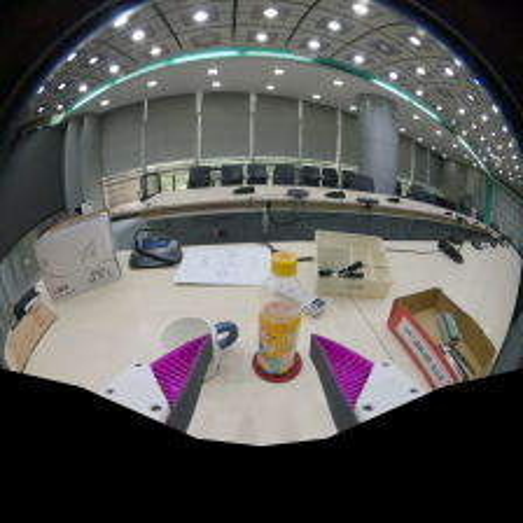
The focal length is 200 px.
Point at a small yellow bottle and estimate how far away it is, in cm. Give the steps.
Pixel: (281, 316)
Opposite edges: (259, 312), (299, 313)
Span in the image = sqrt((299 - 259)**2 + (313 - 312)**2) = 40 px
Actual span ~ 5.0 cm
Distance = focal length * actual span / span in the image = 200 * 5.0 / 40 = 25.0 cm
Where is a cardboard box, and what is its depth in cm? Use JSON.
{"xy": [412, 321], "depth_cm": 31.7}
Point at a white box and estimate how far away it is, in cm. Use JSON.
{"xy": [337, 250], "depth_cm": 55.2}
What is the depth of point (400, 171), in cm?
608.2
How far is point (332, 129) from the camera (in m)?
4.96
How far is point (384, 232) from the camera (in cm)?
209.2
